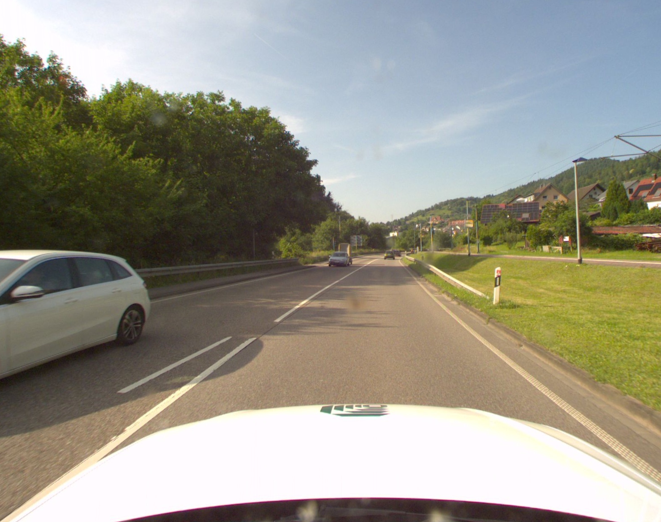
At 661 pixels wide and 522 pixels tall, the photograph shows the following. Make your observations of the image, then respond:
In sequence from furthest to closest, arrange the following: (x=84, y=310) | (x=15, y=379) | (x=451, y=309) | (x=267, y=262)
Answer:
(x=267, y=262) > (x=451, y=309) > (x=84, y=310) > (x=15, y=379)

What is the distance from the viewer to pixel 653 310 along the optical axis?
9220 millimetres

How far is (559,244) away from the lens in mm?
48384

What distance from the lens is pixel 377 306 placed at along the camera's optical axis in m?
11.5

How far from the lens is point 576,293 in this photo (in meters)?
13.4

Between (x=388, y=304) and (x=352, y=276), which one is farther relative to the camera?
(x=352, y=276)

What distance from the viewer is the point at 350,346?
269 inches

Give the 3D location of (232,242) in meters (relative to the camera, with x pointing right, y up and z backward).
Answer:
(-6.20, 1.22, -26.37)

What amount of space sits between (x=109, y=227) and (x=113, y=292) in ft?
33.1

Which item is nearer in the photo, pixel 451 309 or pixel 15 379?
pixel 15 379

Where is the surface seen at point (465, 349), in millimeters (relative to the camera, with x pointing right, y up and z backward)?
(2139, -1364, -6394)

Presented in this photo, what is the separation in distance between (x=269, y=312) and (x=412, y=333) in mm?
4100

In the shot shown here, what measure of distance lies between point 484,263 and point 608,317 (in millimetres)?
18898

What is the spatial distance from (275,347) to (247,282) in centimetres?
1419

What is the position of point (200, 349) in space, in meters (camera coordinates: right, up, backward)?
(-1.97, -1.33, -6.38)

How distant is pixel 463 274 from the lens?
24.1m

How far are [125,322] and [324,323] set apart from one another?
381 cm

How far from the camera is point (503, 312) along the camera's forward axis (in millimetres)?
8904

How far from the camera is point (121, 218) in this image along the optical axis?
15.4 meters

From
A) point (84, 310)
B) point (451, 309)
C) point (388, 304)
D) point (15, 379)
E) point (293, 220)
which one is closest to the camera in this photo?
point (15, 379)

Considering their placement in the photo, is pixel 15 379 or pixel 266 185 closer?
pixel 15 379

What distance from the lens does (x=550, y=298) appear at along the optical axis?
12.0 metres

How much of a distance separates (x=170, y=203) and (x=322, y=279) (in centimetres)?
869
